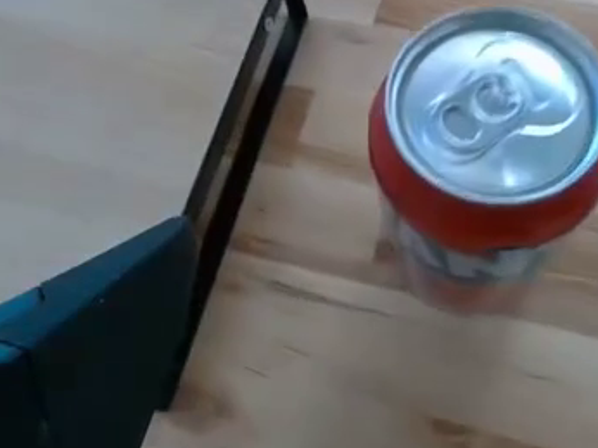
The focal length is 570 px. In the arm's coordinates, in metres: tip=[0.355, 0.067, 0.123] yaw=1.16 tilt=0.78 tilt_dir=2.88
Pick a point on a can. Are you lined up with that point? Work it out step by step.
Can: at (495, 99)
Where the gripper would land if lowered vertically: (436, 328)
Error right in the image ≈ 0.019 m
Error up in the image ≈ 0.040 m
Image right, in the arm's axes = (cos(yaw), sin(yaw)) = (cos(1.16), sin(1.16)) = (0.399, 0.917)
Image up, in the arm's axes = (-sin(yaw), cos(yaw)) = (-0.917, 0.399)
Move = error right × image right + error up × image up = 0.019 × (0.399, 0.917) + 0.040 × (-0.917, 0.399) = (-0.029, 0.033) m
Goal = tip + move = (0.355, 0.067) + (-0.029, 0.033) = (0.326, 0.100) m
Distance to move = √((-0.029)² + 0.033²) = 0.044 m
Lined up (within 0.02 m)? 0.044 ≥ 0.02, so no
